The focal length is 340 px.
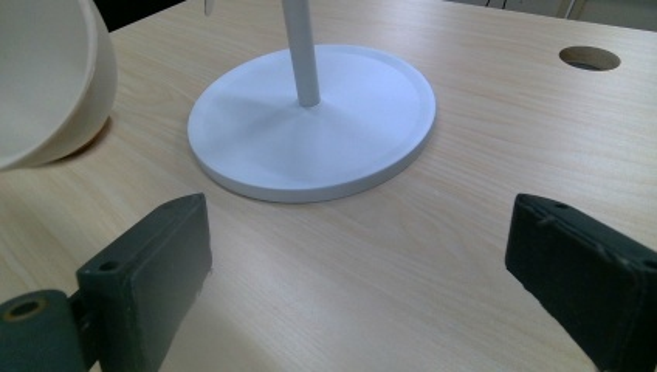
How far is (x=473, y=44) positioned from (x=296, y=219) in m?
0.283

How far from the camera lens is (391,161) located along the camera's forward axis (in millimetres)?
229

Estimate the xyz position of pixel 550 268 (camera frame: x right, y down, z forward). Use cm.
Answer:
(5.2, 1.9, 7.8)

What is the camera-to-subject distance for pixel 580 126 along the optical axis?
0.255m

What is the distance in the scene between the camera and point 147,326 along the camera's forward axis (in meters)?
0.064

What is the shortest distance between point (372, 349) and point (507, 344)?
0.063 metres

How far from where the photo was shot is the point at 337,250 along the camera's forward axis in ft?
0.655

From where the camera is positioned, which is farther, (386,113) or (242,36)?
(242,36)

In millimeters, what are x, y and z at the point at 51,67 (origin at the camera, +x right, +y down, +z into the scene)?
(-138, -59, 167)

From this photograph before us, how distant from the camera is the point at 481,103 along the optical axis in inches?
11.26

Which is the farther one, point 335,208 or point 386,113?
point 386,113

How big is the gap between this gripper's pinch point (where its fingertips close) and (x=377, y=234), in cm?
9.7

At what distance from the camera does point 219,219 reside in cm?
22.4

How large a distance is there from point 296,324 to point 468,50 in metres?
0.321

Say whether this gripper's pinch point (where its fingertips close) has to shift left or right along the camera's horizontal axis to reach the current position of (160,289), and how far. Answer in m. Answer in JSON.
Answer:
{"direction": "left", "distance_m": 0.043}

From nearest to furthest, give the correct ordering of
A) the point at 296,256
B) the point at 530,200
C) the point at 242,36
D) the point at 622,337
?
1. the point at 622,337
2. the point at 530,200
3. the point at 296,256
4. the point at 242,36

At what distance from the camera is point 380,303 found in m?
0.176

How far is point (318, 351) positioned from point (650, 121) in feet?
0.958

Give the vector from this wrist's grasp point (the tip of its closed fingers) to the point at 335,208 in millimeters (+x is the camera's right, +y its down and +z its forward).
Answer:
(-4, 8, 109)

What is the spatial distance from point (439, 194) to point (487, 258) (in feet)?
0.167

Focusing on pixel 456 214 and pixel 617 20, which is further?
pixel 617 20

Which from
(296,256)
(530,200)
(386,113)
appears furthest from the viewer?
(386,113)

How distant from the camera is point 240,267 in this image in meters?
0.197

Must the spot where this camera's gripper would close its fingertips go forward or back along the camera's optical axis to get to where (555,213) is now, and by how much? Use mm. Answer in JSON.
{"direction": "back", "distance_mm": 34}

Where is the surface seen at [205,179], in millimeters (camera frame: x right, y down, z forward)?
(-92, -5, 251)

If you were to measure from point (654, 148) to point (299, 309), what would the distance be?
0.264 m

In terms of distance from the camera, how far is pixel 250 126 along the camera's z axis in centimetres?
27.3
